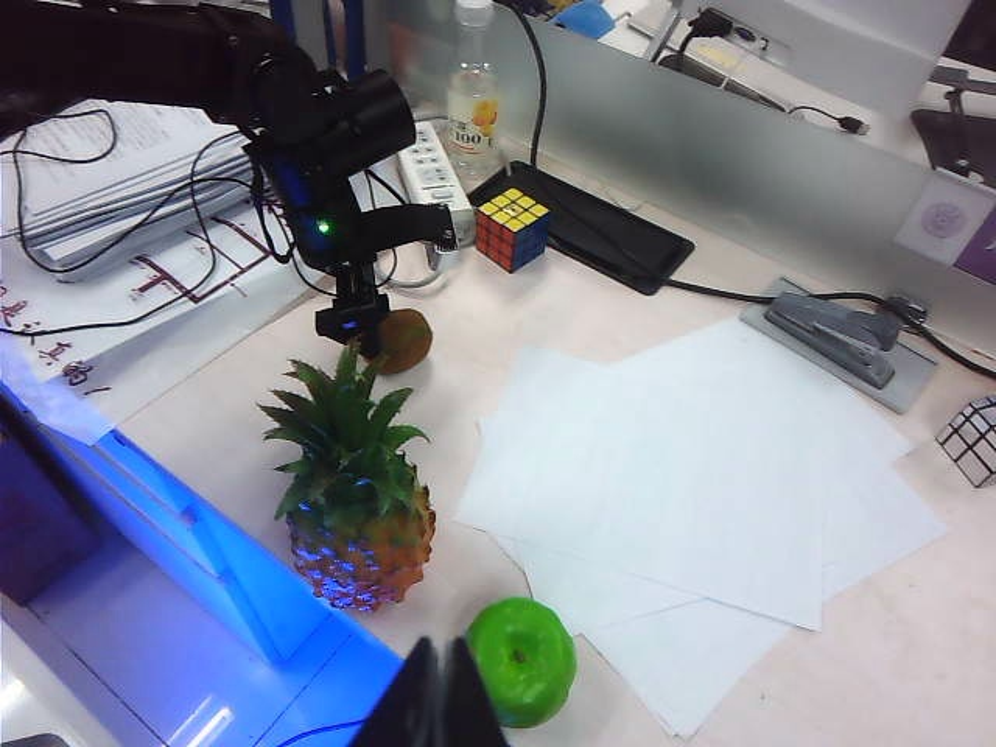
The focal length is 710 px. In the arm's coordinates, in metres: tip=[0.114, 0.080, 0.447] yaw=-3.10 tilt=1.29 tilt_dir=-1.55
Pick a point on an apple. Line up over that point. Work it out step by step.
Apple: at (520, 663)
Going straight down, the gripper lands: below the picture
Error right in the picture ≈ 0.039 m
Error up in the picture ≈ 0.136 m
Picture right, in the arm's axes = (cos(yaw), sin(yaw)) = (cos(-3.10), sin(-3.10)) = (-0.999, -0.042)
Picture up, in the arm's axes = (-sin(yaw), cos(yaw)) = (0.042, -0.999)
Move = error right · picture right + error up · picture up = 0.039 · (-0.999, -0.042) + 0.136 · (0.042, -0.999) = (-0.033, -0.138) m
Target = tip + move = (0.114, 0.080) + (-0.033, -0.138) = (0.081, -0.058) m
Distance to move = √((-0.033)² + (-0.138)²) = 0.142 m
Lined up before moving (within 0.02 m)? 0.142 ≥ 0.02, so no
